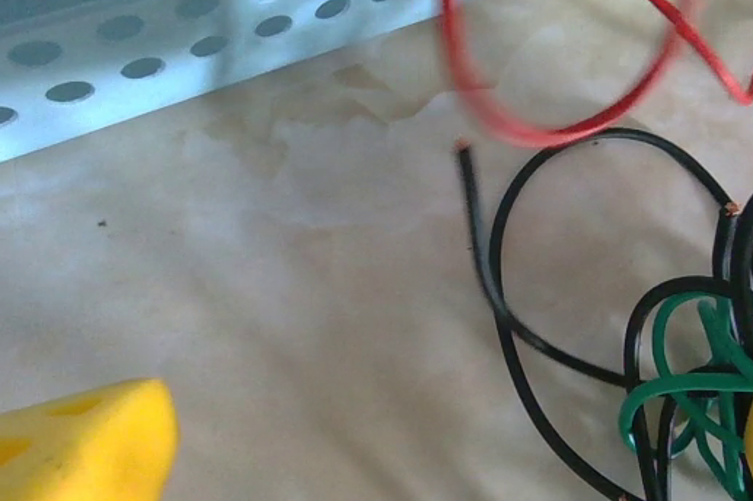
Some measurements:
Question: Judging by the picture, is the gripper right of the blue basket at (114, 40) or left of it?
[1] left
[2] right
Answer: 2

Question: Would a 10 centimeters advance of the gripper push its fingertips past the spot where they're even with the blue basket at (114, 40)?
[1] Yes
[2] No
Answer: 1

